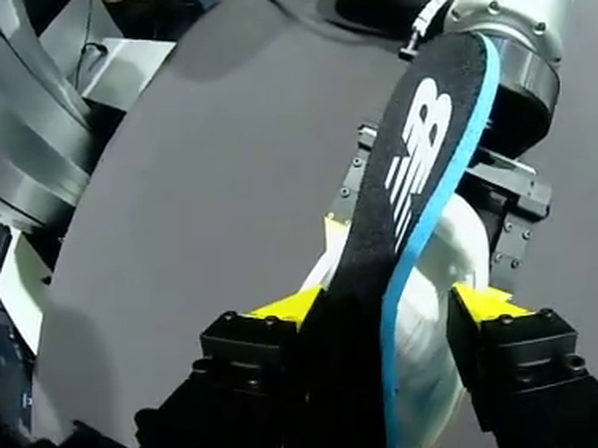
### Distance of the insole located at [421, 152] from the lens? (Unit: centimeters) No need to be exact. Just the number.
10

### Distance of pixel [198, 327] from the lens? (Unit: centimeters) No need to be exact. Just the number.
26

### Distance of pixel [252, 326] from the lens? (Unit: centimeters) No need to be exact. Just the number.
9

